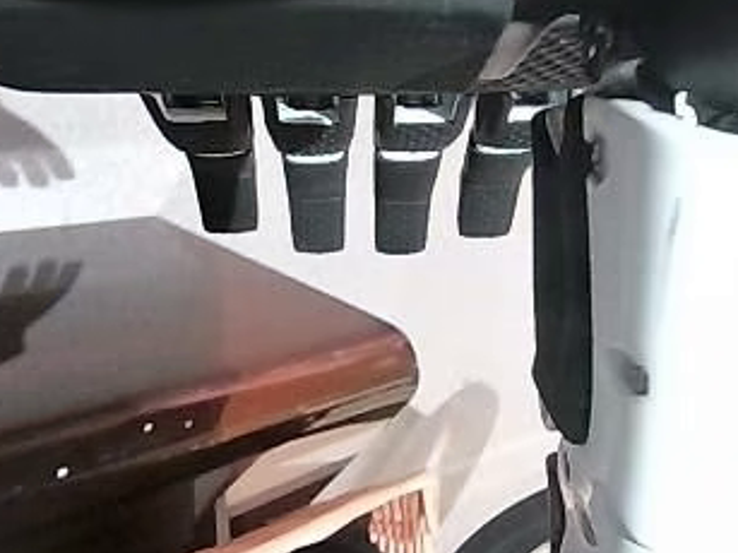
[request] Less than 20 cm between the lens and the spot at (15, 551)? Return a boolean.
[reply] False
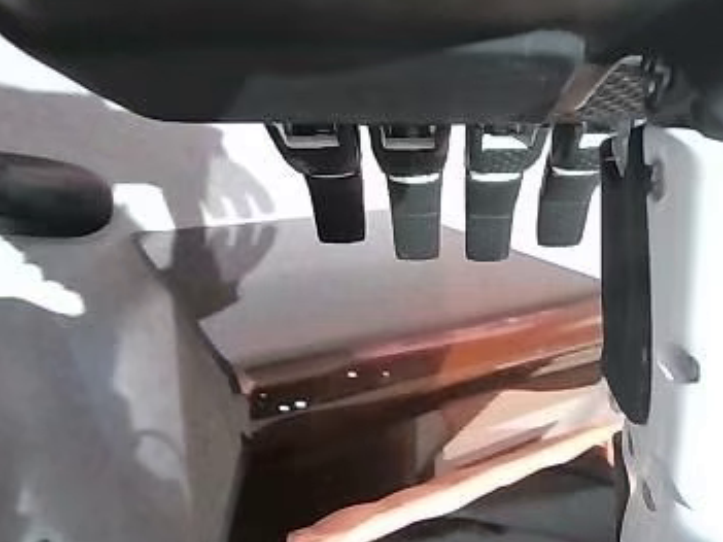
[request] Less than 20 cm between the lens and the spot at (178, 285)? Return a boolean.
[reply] False
